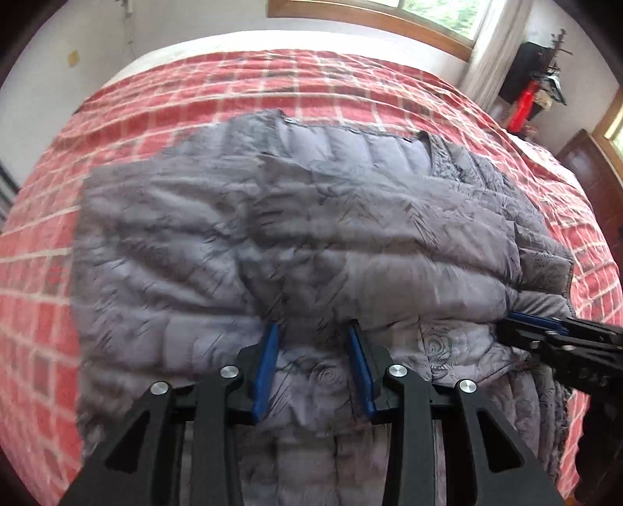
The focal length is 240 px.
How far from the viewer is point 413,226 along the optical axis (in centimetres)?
11.7

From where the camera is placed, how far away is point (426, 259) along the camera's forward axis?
0.116 metres

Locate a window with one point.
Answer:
(389, 12)

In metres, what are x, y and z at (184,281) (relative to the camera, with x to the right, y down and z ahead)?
(-0.061, 0.008, 0.104)

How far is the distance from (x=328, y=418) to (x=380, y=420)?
1.65 inches

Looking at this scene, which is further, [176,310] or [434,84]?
[434,84]

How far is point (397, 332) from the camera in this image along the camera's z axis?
0.111 meters

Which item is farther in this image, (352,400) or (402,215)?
(402,215)

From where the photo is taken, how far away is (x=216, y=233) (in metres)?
0.115

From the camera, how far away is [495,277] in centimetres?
12.4

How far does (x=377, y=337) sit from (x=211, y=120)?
0.887 ft

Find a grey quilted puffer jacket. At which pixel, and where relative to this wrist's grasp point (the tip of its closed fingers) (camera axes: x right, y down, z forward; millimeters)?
(295,217), offset (-7, -58, -14)

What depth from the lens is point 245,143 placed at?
0.176 metres

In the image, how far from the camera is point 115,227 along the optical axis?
0.103m

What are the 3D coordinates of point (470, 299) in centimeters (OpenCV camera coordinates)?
(9.2, 2.0, 11.4)

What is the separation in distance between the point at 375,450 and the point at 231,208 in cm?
15.2

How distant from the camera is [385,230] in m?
0.116

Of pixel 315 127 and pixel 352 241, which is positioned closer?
pixel 352 241

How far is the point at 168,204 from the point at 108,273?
5.1 cm
